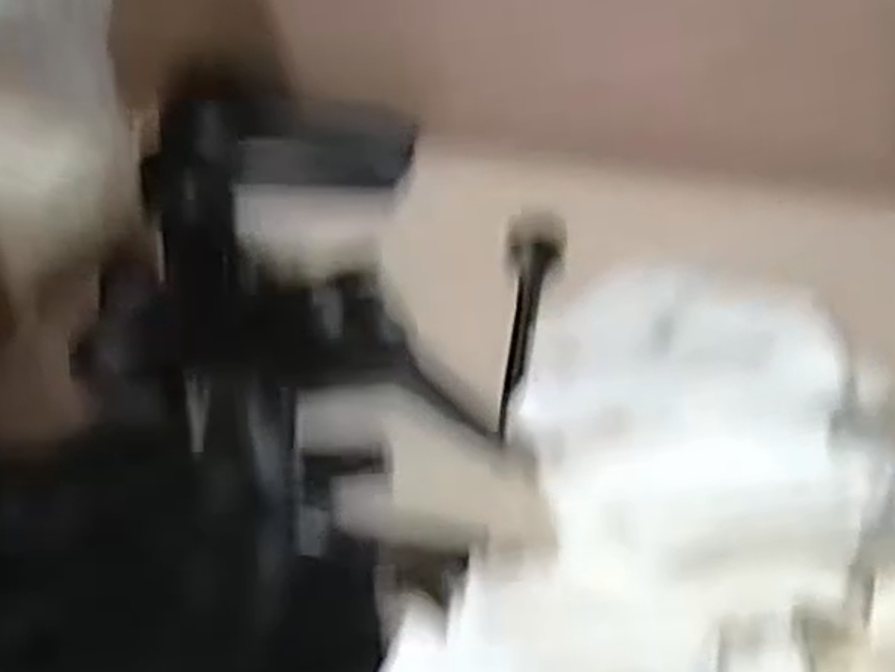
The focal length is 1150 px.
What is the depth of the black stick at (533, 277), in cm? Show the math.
Edge pixels: (519, 215), (507, 439)
Actual size ≈ 11.6 cm
Size in pixels = √((519 - 507)² + (439 - 215)²) = 224 px
Depth = focal length × actual size / size in pixels = 1150 × 11.6 / 224 = 59.6 cm
